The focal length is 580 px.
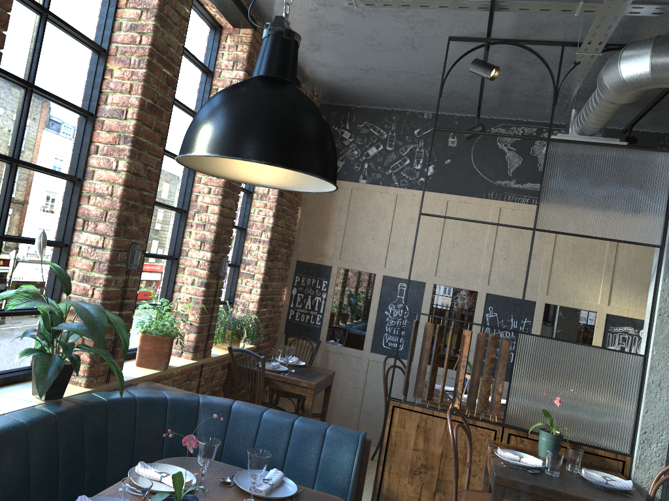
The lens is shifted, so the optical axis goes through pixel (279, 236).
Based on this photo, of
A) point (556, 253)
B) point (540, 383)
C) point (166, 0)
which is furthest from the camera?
point (556, 253)

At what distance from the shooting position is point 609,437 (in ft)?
11.4

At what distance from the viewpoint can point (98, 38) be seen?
2973 millimetres

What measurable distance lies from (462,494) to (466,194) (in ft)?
9.79

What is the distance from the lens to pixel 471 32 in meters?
3.82

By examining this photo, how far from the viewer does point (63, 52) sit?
2.75 m

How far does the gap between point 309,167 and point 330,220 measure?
425cm

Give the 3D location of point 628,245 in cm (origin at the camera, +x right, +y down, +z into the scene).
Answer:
(307, 9, 508)

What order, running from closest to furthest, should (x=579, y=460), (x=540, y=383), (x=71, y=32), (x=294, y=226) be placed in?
(x=71, y=32) → (x=579, y=460) → (x=540, y=383) → (x=294, y=226)

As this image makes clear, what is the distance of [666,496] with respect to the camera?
330 cm

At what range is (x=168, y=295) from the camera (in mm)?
4090

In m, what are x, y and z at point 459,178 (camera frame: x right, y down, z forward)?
(1.74, -0.55, 5.56)

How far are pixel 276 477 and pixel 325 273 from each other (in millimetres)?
3476

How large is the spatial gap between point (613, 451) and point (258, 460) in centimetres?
245

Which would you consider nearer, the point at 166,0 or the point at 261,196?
the point at 166,0

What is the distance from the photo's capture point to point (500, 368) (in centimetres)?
367

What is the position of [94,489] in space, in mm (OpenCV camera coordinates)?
(-829, 1140, 2581)

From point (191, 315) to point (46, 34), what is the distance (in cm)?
209

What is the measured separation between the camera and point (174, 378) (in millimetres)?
3794

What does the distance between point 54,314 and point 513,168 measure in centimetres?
439

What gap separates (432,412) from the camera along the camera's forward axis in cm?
375

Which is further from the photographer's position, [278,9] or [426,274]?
[426,274]

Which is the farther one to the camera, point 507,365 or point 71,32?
point 507,365
